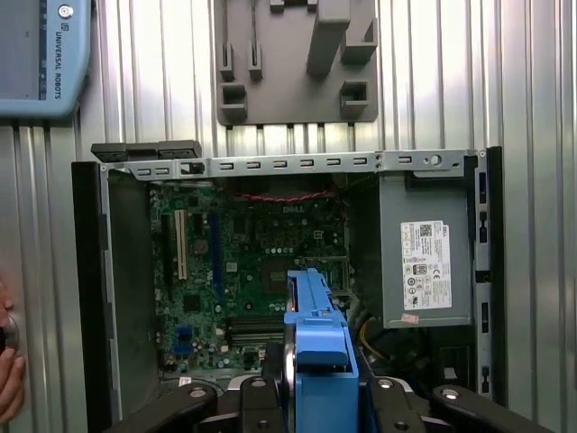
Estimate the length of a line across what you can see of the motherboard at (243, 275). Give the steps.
Actual span ≈ 24.4 cm
Endpoints: (154, 279), (349, 271)
Span in the image = √((349 - 154)² + (279 - 271)²) = 195 px
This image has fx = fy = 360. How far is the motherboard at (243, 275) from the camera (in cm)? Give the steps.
Depth = focal length · actual span / span in the image = 360 · 24.4 / 195 = 45.0 cm
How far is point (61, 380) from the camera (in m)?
0.474
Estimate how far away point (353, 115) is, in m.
0.452
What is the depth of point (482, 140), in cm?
47.0
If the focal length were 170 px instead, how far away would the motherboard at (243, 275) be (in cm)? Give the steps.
Depth = focal length · actual span / span in the image = 170 · 24.4 / 195 = 21.3 cm
